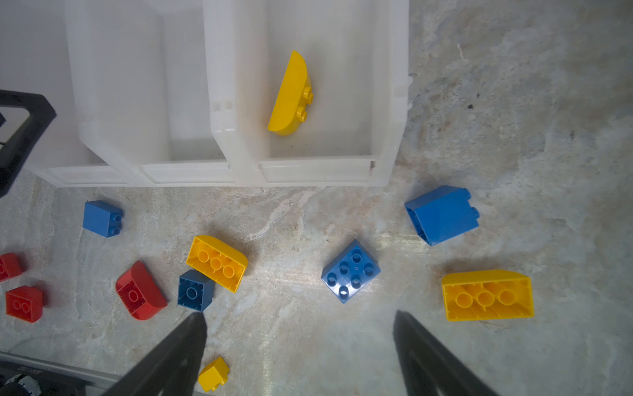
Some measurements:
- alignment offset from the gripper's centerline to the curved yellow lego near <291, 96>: left: 0.01 m; up: 0.08 m
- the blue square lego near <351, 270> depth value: 0.21 m
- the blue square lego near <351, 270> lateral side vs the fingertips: right
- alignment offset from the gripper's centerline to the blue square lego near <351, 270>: right: 0.04 m; down: 0.06 m
